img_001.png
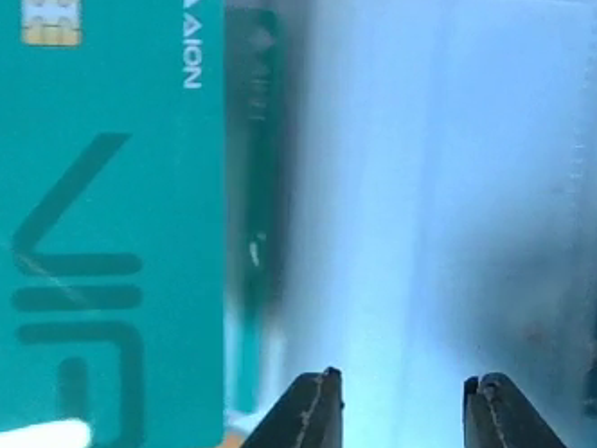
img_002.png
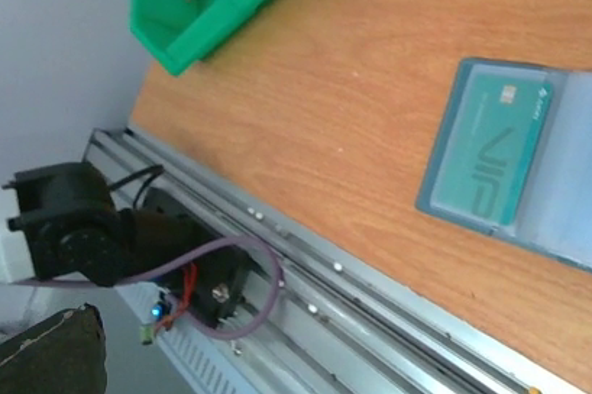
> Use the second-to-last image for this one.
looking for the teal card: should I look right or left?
Left.
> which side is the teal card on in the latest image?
Right.
